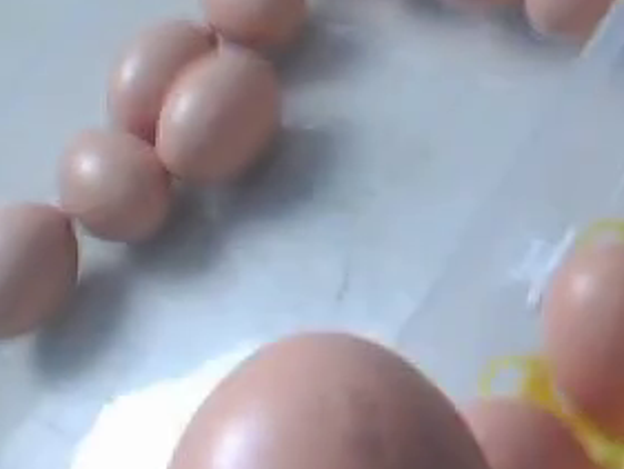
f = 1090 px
(1) What's the depth to point (x=21, y=381)? Give it in millimeters.
Solution: 449 millimeters
(2) Work out how far point (x=482, y=403) is from the camera's viewpoint. Give it in millimeters.
Solution: 280 millimeters
(3) Relative to the camera, is point (x=349, y=158) farther off than point (x=227, y=398)? Write 1 for yes and 0 for no.
Solution: 1
(4) Compute the depth difference, point (x=431, y=116) minus point (x=443, y=330). Give it in millimeters.
Solution: 130 millimeters
